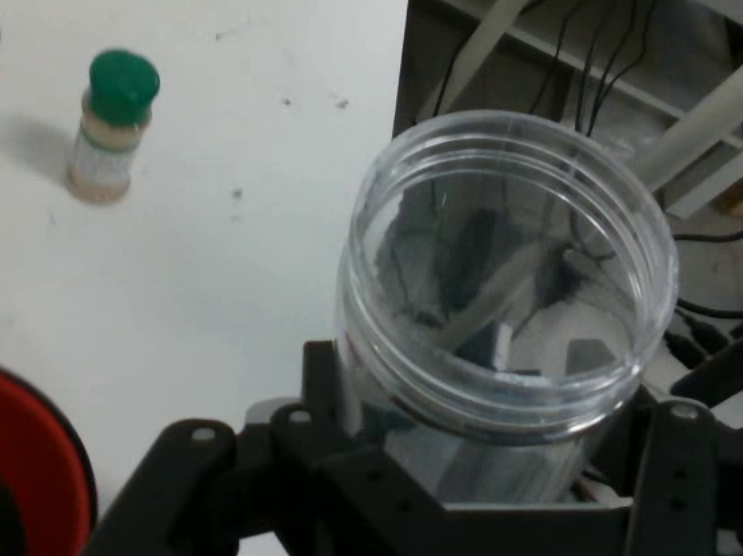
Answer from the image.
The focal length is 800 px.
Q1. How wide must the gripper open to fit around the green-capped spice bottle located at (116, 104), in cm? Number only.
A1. 3.1

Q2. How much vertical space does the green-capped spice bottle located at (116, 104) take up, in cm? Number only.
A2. 10.2

